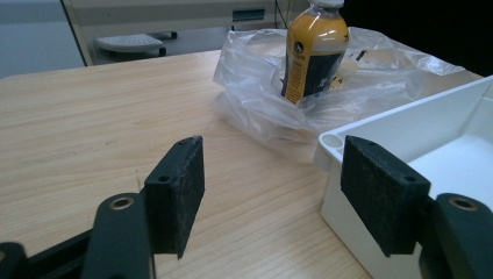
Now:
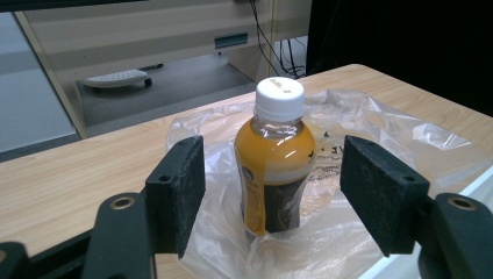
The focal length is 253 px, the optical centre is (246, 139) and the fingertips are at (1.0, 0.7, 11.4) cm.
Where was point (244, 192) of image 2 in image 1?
[289, 72]
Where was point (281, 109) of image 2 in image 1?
out of view
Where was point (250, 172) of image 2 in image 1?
[301, 45]
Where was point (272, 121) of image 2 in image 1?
[323, 3]
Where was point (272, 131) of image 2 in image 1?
[322, 13]
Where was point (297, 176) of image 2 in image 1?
[335, 49]
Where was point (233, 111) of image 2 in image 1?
[273, 33]
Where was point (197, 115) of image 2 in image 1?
[245, 34]
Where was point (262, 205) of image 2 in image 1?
[303, 78]
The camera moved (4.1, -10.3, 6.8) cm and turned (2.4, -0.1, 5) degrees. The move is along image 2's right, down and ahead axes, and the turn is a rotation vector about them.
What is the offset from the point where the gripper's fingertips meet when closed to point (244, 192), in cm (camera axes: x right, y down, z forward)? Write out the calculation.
Same point in image 1: (289, 72)
Lens distortion: small
Corrected for the turn = (289, 72) rotated by (-2.4, 0.1, -5) degrees = (284, 80)
Parallax in y = 80 − 192 = -112 px
Pixels from centre = 80 − 139 = -59 px
Depth = (focal length × move down − pixels from centre × move ahead) ÷ parallax = (253 × (-10.3) − (-59) × 6.8) ÷ (-112) = (-2605.9 − (-401.2)) ÷ (-112) = -2204.7 ÷ (-112) = 19.7 cm
Right of the camera = (x − centre x) × depth ÷ focal length = (244 − 246) × 19.7 ÷ 253 = -0.2 cm
Down from the camera = (y − centre y) × depth ÷ focal length = (192 − 139) × 19.7 ÷ 253 = 4.1 cm
From the fingertips = (right, down, depth) − fingertips = (-0.2, 4.1, 19.7) − (1.0, 0.7, 11.4) = (-1.2, 3.4, 8.3) cm
Between the fingers? no
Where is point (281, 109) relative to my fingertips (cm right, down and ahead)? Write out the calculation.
Same point in image 1: out of view, so can't triangulate
Estimated depth ≈ 14.8 cm
Right of the camera = (x − centre x) × depth ÷ focal length = (281 − 246) × 14.8 ÷ 253 = 2.0 cm
Down from the camera = (y − centre y) × depth ÷ focal length = (109 − 139) × 14.8 ÷ 253 = -1.8 cm
From the fingertips = (right, down, depth) − fingertips = (2.0, -1.8, 14.8) − (1.0, 0.7, 11.4) = (1.0, -2.5, 3.4) cm
Between the fingers? no
